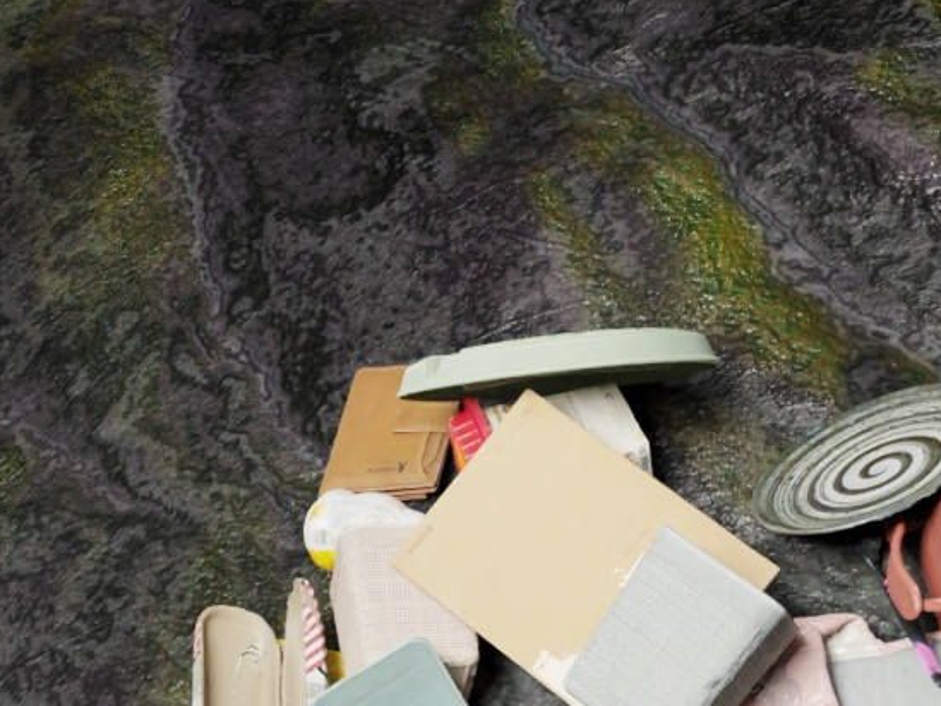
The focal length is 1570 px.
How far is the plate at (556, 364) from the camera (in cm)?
111.5
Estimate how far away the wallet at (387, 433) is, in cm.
124.2
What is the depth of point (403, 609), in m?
1.024
